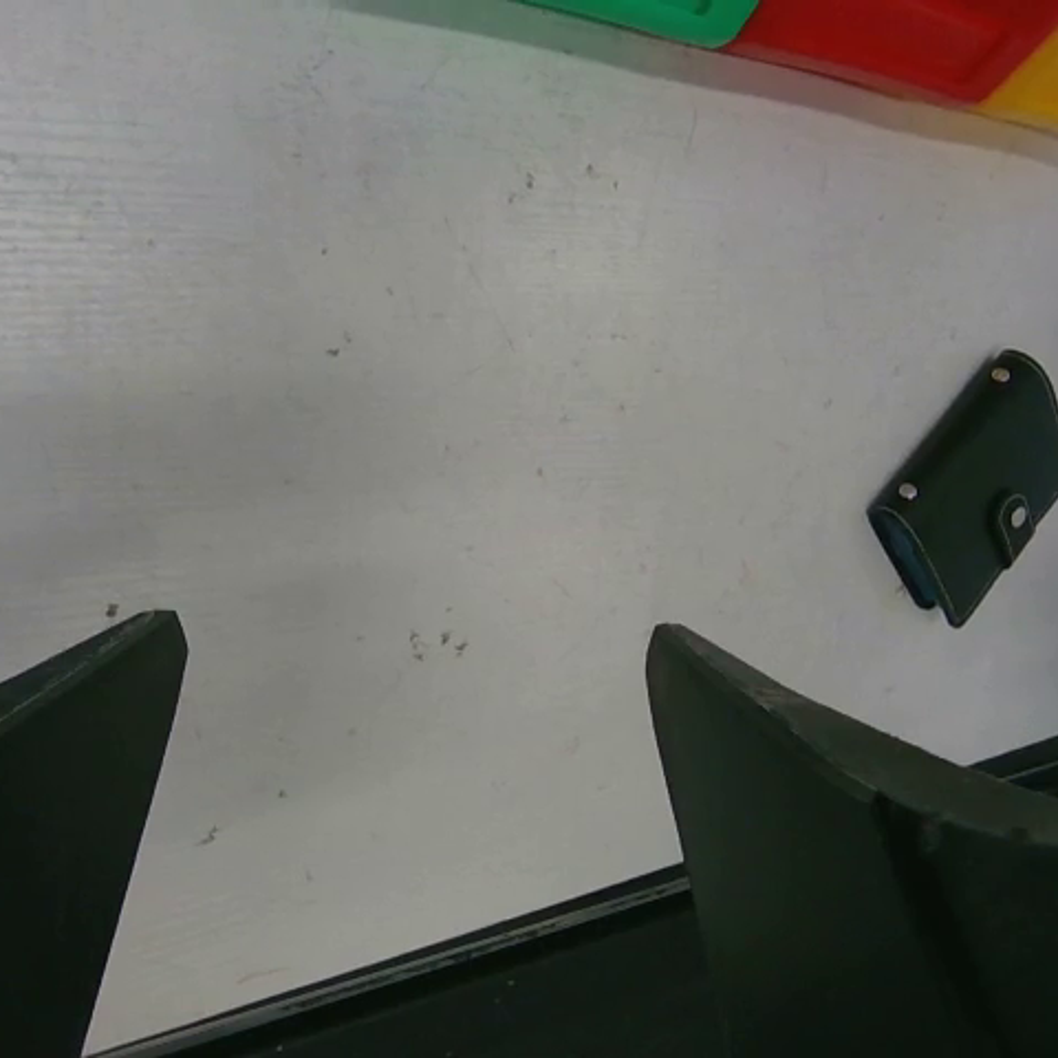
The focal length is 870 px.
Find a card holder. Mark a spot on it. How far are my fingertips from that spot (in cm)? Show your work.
Where the fingertips would meet: pixel (411, 638), depth ≈ 14.9 cm
Card holder: pixel (957, 516), depth ≈ 37.7 cm
Ahead = object depth - fingertip depth = 37.7 - 14.9 = 22.8 cm
Right of the fingertips ≈ 23.2 cm
Down from the fingertips ≈ -2.7 cm
Straight-line distance = sqrt(ahead^2 + right^2 + down^2) = sqrt(22.8^2 + 23.2^2 + (-2.7)^2) = 32.6 cm
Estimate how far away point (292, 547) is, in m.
0.263
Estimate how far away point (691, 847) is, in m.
0.124
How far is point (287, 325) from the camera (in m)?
0.249
